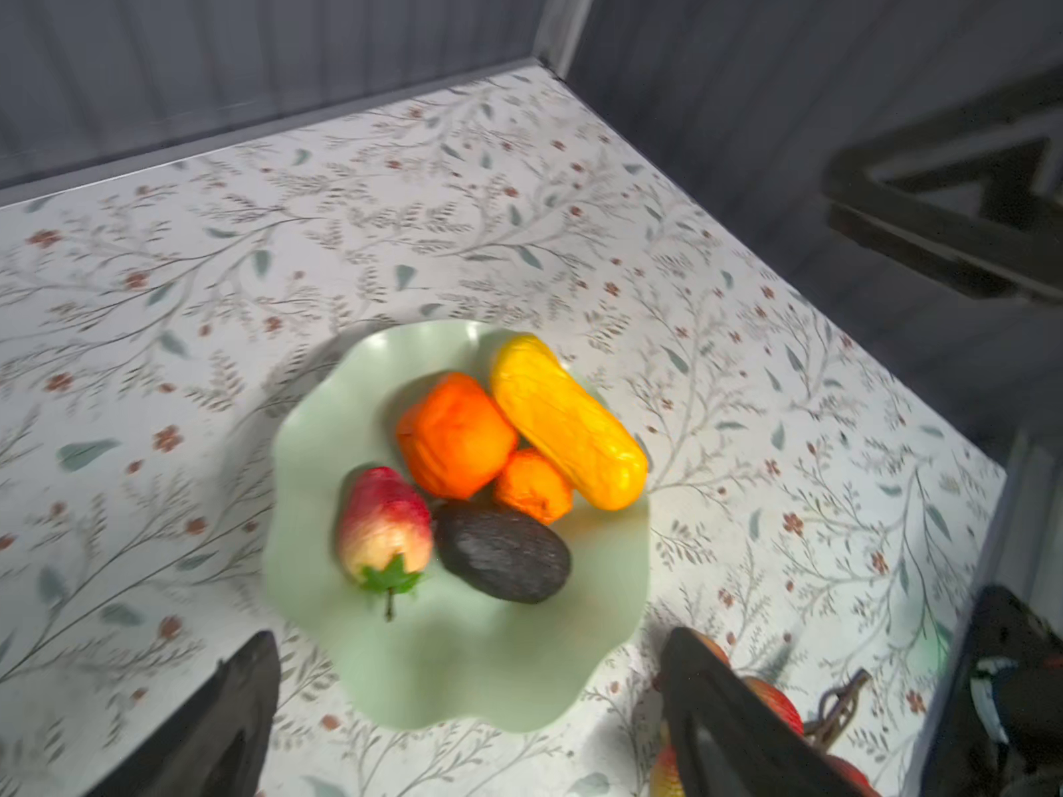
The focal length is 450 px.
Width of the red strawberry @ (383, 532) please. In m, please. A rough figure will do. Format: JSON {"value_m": 0.05}
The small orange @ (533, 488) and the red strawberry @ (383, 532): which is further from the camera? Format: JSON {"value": "small orange"}
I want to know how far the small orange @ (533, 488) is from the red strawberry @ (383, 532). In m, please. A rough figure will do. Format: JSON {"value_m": 0.10}
